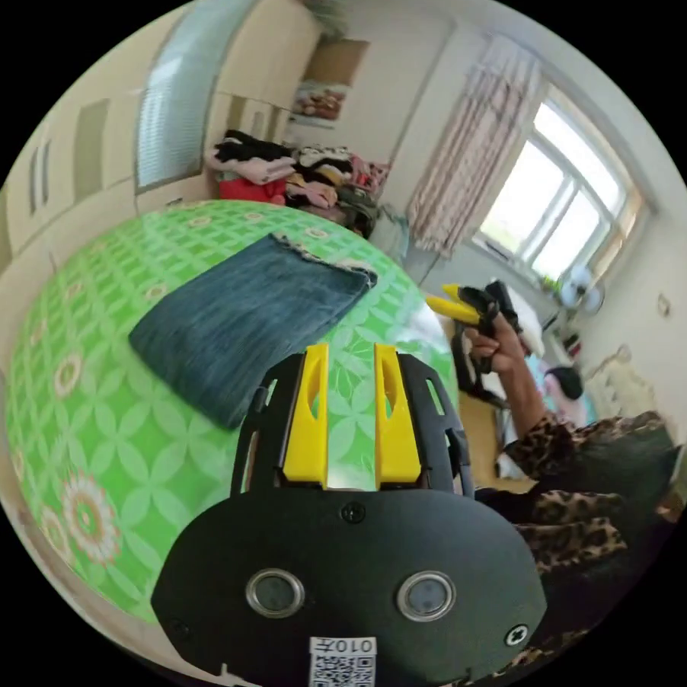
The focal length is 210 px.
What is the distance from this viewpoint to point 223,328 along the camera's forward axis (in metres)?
0.318

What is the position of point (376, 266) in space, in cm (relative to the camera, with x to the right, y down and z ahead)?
(10.2, -23.5, 63.2)

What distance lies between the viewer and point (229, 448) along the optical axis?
0.219 metres

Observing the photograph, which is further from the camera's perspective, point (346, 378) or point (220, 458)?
point (346, 378)

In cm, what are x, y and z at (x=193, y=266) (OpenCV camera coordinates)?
(-34.3, -17.8, 40.0)

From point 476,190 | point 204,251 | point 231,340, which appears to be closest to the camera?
point 231,340

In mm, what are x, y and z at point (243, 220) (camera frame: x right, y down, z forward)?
(-338, -417, 610)

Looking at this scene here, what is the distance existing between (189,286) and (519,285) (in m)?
2.886

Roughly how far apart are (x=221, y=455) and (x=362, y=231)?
1.877 metres

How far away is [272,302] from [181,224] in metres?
0.516

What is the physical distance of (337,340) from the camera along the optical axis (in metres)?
0.380

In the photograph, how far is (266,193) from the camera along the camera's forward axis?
1193 millimetres

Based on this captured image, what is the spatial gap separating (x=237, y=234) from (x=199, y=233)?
4.65 inches

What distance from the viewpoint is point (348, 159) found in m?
1.429

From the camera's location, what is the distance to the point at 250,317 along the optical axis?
352 mm

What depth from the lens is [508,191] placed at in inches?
60.06

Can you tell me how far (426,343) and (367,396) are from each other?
0.214 meters

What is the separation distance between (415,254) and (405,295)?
1800 millimetres

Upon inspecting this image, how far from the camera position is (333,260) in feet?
1.889

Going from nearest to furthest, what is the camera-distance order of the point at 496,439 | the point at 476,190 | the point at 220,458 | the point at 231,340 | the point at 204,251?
the point at 220,458 < the point at 231,340 < the point at 204,251 < the point at 496,439 < the point at 476,190

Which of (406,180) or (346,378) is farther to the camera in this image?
(406,180)

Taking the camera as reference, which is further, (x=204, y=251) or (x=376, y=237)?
(x=376, y=237)

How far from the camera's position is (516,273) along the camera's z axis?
1.867 m
